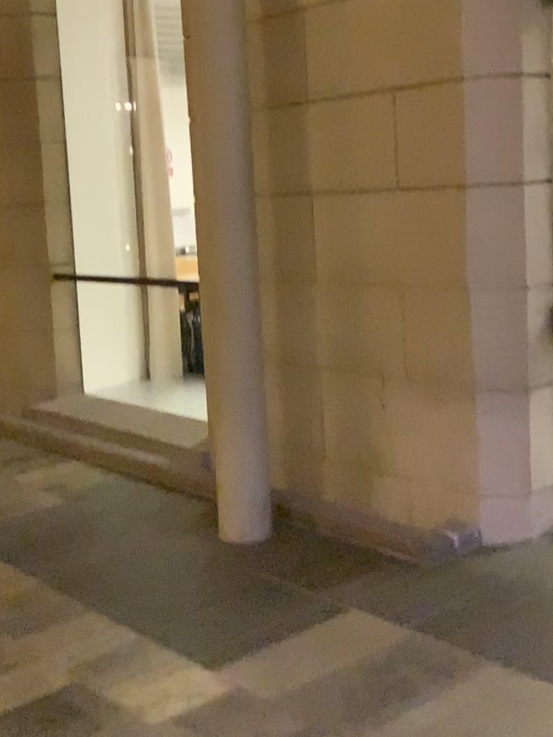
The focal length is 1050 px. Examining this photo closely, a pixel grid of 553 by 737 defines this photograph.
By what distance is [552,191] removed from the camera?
4019mm

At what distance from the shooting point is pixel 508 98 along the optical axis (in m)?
3.84

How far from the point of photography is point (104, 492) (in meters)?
4.94

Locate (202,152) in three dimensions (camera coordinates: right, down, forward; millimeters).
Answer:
(-288, -844, 4038)

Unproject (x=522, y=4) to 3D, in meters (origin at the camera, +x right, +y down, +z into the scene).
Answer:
(0.91, -1.34, 3.80)

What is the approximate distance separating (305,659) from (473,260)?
1.57 metres

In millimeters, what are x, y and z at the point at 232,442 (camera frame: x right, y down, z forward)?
(-175, 291, 4163)

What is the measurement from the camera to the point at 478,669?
3099 millimetres

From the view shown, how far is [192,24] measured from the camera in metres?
3.94

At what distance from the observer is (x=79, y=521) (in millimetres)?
4526

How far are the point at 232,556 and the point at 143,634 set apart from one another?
72cm

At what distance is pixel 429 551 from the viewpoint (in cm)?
405

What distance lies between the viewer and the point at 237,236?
4.07 m

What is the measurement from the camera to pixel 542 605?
3.53 m

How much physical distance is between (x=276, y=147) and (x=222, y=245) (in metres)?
0.75
